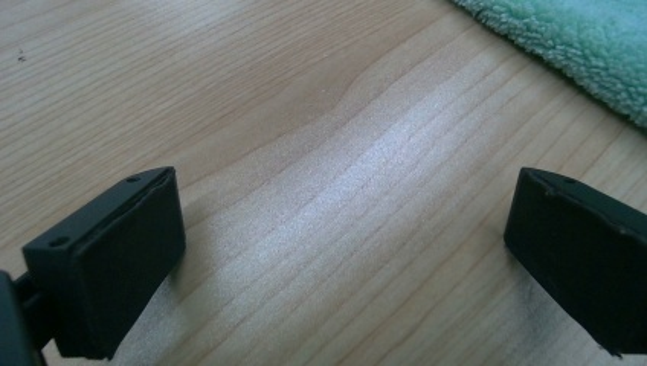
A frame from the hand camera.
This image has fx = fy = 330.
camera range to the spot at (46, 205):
100 mm.
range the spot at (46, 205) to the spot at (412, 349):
115 mm.
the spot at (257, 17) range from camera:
131 mm.
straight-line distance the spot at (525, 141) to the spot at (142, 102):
131 mm.
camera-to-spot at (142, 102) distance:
114 mm.
